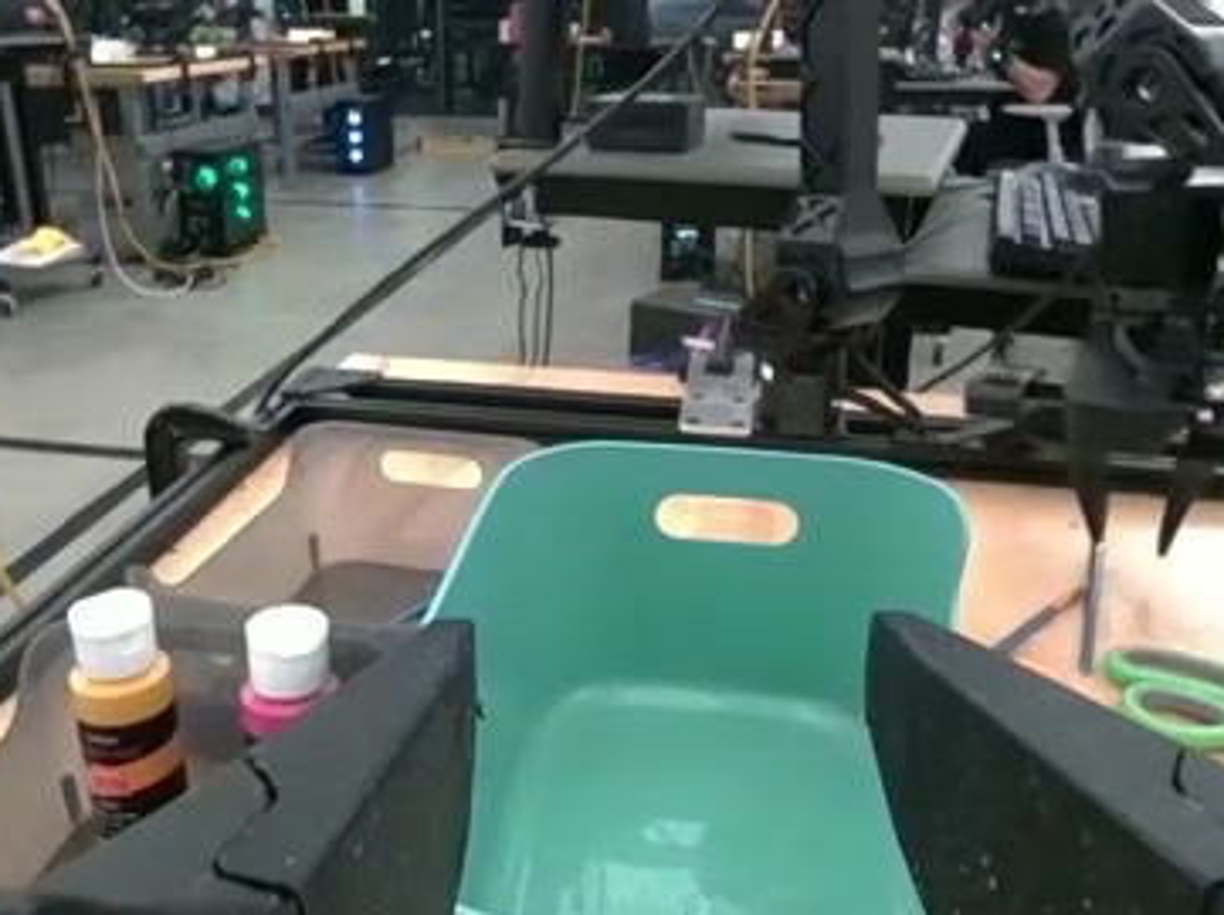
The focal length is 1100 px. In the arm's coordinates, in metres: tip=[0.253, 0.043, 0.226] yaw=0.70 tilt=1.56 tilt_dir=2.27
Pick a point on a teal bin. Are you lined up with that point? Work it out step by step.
Teal bin: pixel (706, 689)
Where the gripper would land, going straight down: below the picture
Offset right in the picture ~ 0.056 m
Offset up in the picture ~ 0.340 m
Picture right, in the arm's axes = (cos(yaw), sin(yaw)) = (cos(0.70), sin(0.70)) = (0.765, 0.644)
Picture up, in the arm's axes = (-sin(yaw), cos(yaw)) = (-0.644, 0.765)
Move = offset right * picture right + offset up * picture up = 0.056 * (0.765, 0.644) + 0.340 * (-0.644, 0.765) = (-0.176, 0.296) m
New position = tip + move = (0.253, 0.043) + (-0.176, 0.296) = (0.077, 0.339) m
Length of the move = sqrt((-0.176)**2 + 0.296**2) = 0.344 m
Lined up (within 0.02 m)? 0.344 >= 0.02, so no
